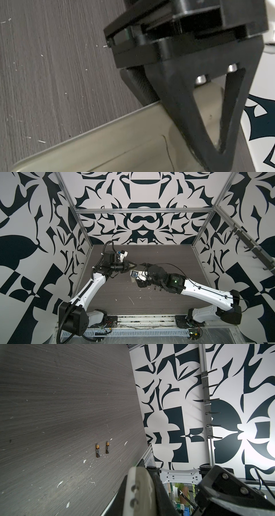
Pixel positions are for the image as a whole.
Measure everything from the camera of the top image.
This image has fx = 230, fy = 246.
Depth estimate for the point at (77, 146), please. Tell me briefly. Roughly 11.6 cm from the viewpoint.
Give me the depth of the remote seen at (113, 171). Answer in a sentence. The camera is 11.6 cm from the remote seen at (113, 171).
Judging from the image, how far is the remote seen at (113, 171) from the point at (77, 146)? Tell me briefly. Just about 2.1 cm.
need distance the point at (13, 94) to the point at (177, 163)
Tell me briefly. 30.7 cm or so.
Judge whether the point at (177, 163) lies more than 7 cm away from the camera. Write 1 for yes and 0 for no. 1
The point at (163, 107) — depth? Answer in a sentence. I'd say 13.3 cm.
i need the depth for the point at (152, 18)
Tell me briefly. 11.2 cm.
